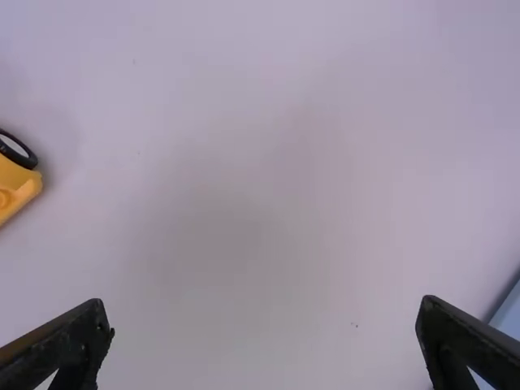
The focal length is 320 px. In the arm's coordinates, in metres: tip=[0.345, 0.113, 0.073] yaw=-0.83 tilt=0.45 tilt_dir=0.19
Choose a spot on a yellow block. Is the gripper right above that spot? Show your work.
Yellow block: pixel (20, 183)
Going straight down, the gripper lands at: (220, 241)
Error right in the image ≈ -0.099 m
Error up in the image ≈ 0.039 m
Image right, in the arm's axes = (cos(yaw), sin(yaw)) = (cos(-0.83), sin(-0.83)) = (0.675, -0.738)
Image up, in the arm's axes = (-sin(yaw), cos(yaw)) = (0.738, 0.675)
Move = error right · image right + error up · image up = -0.099 · (0.675, -0.738) + 0.039 · (0.738, 0.675) = (-0.038, 0.099) m
New position = tip + move = (0.345, 0.113) + (-0.038, 0.099) = (0.307, 0.212) m
Length of the move = √((-0.038)² + 0.099²) = 0.106 m
Lined up (within 0.02 m)? 0.106 ≥ 0.02, so no
